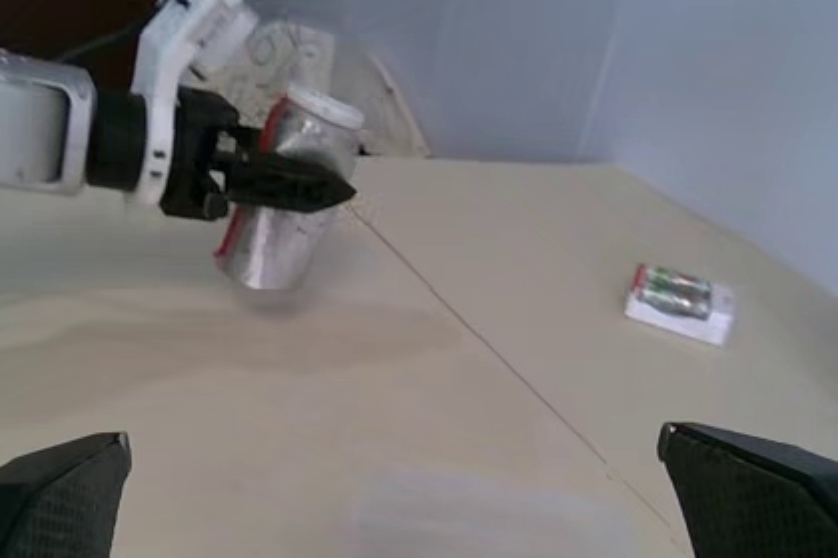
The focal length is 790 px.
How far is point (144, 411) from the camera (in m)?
0.390
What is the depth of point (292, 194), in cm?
41.3
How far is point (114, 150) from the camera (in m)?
0.373
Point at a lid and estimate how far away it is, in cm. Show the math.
Location: (304, 96)
Edge pixels: (288, 90), (363, 124)
Size in the image = √((363 - 288)² + (124 - 90)²) = 82 px
Actual size ≈ 4.3 cm
Distance = focal length · actual size / size in the image = 790 · 4.3 / 82 = 41.4 cm
